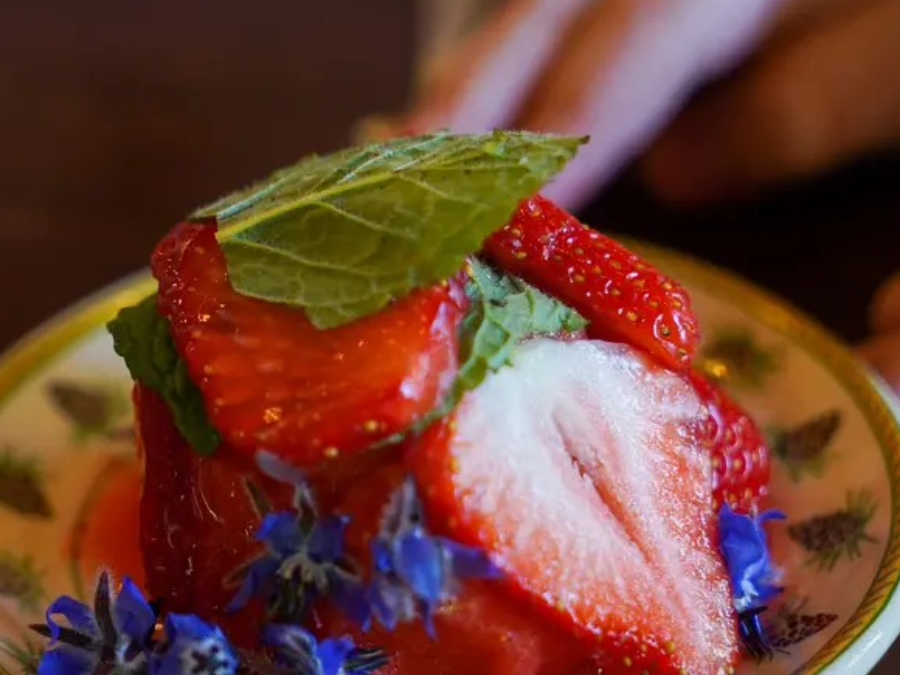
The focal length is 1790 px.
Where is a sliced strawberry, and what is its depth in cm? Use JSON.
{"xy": [593, 511], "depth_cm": 18.9}
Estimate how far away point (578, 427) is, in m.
0.190
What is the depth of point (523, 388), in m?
0.187
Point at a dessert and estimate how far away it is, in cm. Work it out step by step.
Position in the image: (419, 474)
Edges: (53, 604), (748, 418)
Size in the image = sqrt((748 - 53)^2 + (604 - 418)^2) = 719 px
Physical size: about 7.6 cm
Distance from the camera = focal length * physical size / size in the image = 1790 * 7.6 / 719 = 18.9 cm
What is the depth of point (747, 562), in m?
0.201
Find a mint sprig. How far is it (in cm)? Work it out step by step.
Position in the image: (377, 218)
Edges: (228, 267), (582, 140)
Size in the image = sqrt((582 - 228)^2 + (267 - 140)^2) = 376 px
Physical size: about 4.0 cm
Distance from the camera = focal length * physical size / size in the image = 1790 * 4.0 / 376 = 19.0 cm
